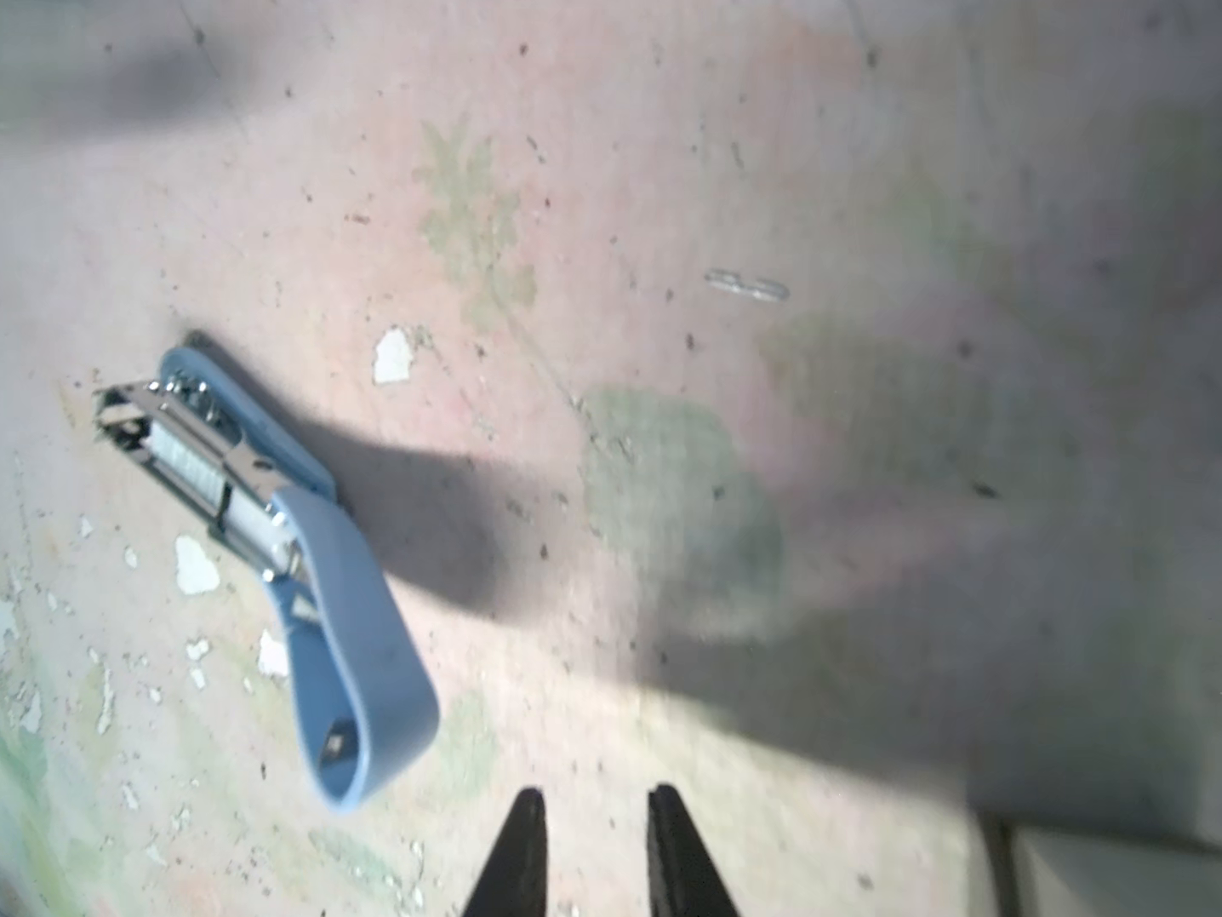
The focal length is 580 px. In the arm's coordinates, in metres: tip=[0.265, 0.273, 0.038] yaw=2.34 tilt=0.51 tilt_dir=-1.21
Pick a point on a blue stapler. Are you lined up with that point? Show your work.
Blue stapler: at (325, 591)
Spot straight below the gripper: (639, 724)
Error right in the picture: about -0.049 m
Error up in the picture: about 0.030 m
Picture right, in the arm's axes = (cos(yaw), sin(yaw)) = (cos(2.34), sin(2.34)) = (-0.696, 0.718)
Picture up, in the arm's axes = (-sin(yaw), cos(yaw)) = (-0.718, -0.696)
Move = error right * picture right + error up * picture up = -0.049 * (-0.696, 0.718) + 0.030 * (-0.718, -0.696) = (0.013, -0.056) m
Target = tip + move = (0.265, 0.273) + (0.013, -0.056) = (0.278, 0.217) m
Distance to move = sqrt(0.013^2 + (-0.056)^2) = 0.057 m
Lined up (within 0.02 m)? 0.057 >= 0.02, so no
